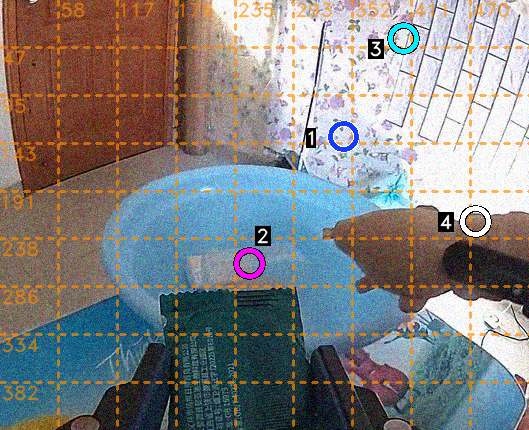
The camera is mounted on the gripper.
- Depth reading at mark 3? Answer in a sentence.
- The z-distance from the camera to mark 3 is 1.23 meters.
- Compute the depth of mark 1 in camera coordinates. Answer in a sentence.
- Looking through the camera, mark 1 is about 1.54 meters away.
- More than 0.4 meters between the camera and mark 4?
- No.
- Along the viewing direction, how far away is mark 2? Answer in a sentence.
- The z-distance from the camera to mark 2 is 0.32 meters.
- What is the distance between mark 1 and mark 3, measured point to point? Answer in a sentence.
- As the crow flies, mark 1 to mark 3 is 0.49 meters.
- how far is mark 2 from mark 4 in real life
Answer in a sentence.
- The Euclidean distance from mark 4 to mark 2 measures 0.20 meters.
